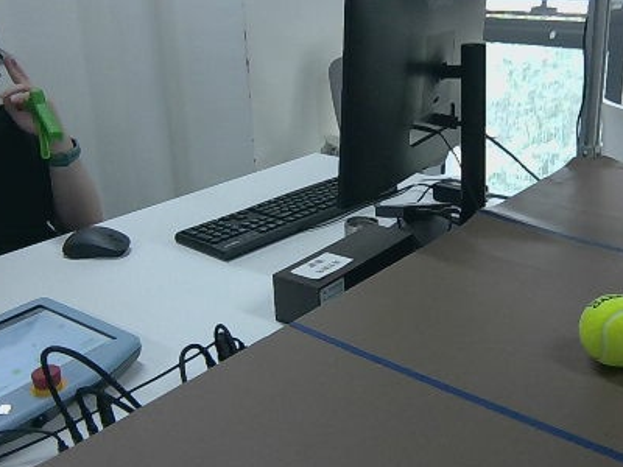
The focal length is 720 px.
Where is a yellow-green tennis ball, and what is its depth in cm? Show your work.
Pixel: (615, 323)
Endpoints: (617, 294), (617, 366)
Size in pixels = 366 - 294 = 72 px
Actual size ~ 6.5 cm
Distance = focal length * actual size / size in pixels = 720 * 6.5 / 72 = 65.0 cm
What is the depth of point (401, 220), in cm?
121.5
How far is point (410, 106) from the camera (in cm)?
110.6
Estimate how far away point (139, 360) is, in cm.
88.2
